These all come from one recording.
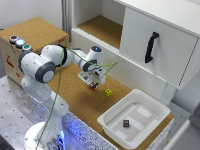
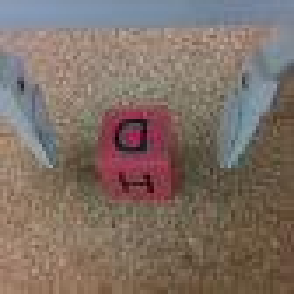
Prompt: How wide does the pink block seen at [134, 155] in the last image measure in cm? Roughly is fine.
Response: 3 cm

